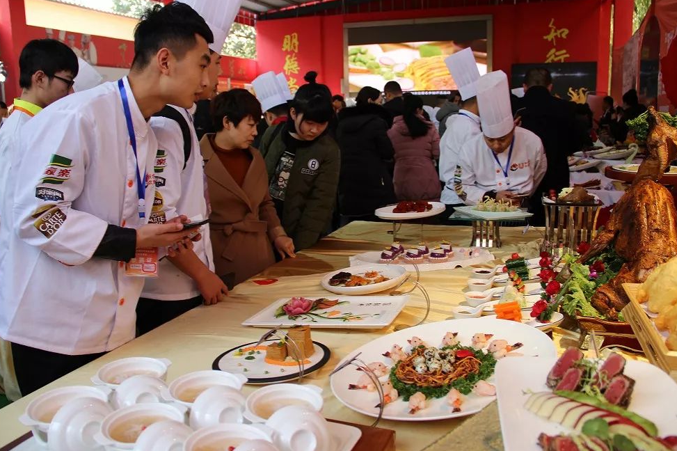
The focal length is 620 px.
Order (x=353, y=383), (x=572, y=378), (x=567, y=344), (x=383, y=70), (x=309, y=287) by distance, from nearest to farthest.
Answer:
(x=572, y=378)
(x=353, y=383)
(x=567, y=344)
(x=309, y=287)
(x=383, y=70)

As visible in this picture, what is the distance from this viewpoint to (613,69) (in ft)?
33.1

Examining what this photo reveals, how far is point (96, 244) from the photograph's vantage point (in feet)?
4.66

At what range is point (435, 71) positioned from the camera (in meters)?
11.7

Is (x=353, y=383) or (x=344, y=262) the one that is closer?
(x=353, y=383)

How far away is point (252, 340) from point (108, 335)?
14.1 inches

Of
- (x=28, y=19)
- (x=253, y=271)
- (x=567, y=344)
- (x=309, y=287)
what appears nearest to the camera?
(x=567, y=344)

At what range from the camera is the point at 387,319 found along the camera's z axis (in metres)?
1.62

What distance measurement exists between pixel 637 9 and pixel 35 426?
29.4 ft

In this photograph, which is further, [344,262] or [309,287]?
[344,262]

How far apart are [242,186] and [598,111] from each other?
8885 millimetres

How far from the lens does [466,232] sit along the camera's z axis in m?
3.00

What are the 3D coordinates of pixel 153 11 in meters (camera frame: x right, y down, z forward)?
(-0.49, -0.57, 1.65)

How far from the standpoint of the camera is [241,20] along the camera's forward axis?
1246cm

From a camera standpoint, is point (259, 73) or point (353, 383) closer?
point (353, 383)

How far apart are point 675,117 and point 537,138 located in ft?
5.91

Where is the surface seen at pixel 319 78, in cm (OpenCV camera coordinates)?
(-37, -291, 1243)

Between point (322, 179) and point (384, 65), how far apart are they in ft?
31.3

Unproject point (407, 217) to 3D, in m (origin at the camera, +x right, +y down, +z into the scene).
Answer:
(0.29, -0.03, 2.64)

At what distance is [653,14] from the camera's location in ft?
18.3

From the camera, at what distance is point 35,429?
2.85ft

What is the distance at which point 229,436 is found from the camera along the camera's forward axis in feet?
2.54

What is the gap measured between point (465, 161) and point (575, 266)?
177cm
